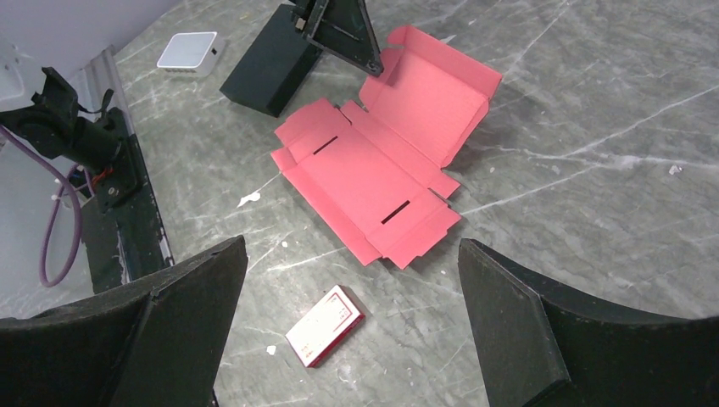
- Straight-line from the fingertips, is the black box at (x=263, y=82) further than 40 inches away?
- no
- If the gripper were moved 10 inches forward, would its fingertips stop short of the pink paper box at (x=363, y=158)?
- no
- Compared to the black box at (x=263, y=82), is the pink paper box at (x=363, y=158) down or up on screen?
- down
